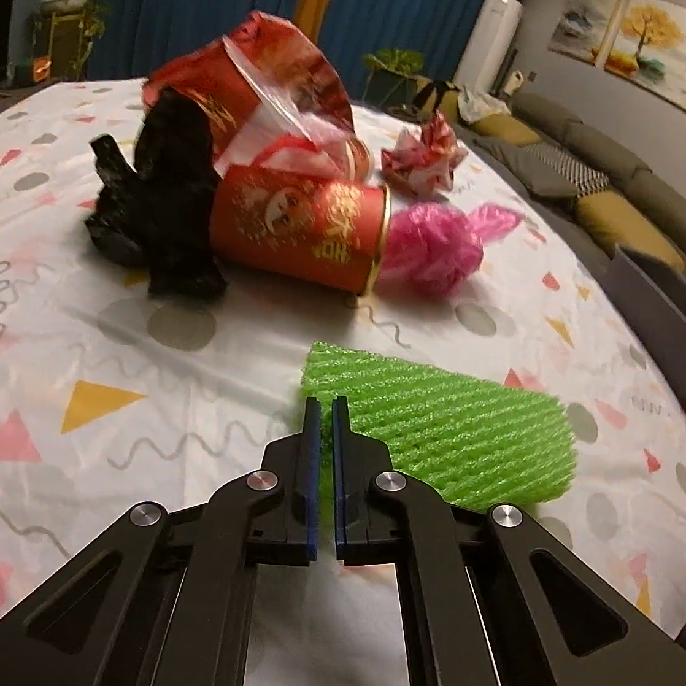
**If you ran a tape measure from the lens to each object, which of the pink plastic ball or the crumpled red wrapper would give the smaller reading?**
The pink plastic ball.

**After turning the image 90 degrees clockwise, is the pink plastic ball above or below the red paper cup?**
Below.

**With fake shallow focus locked on the nearest part of the scene, which of the red paper cup or the crumpled red wrapper would look softer?**
The crumpled red wrapper.

**Making a two-panel strip of the red paper cup and the pink plastic ball arranged as they are in the photo, which panel goes on the left, the red paper cup or the pink plastic ball?**
The red paper cup.

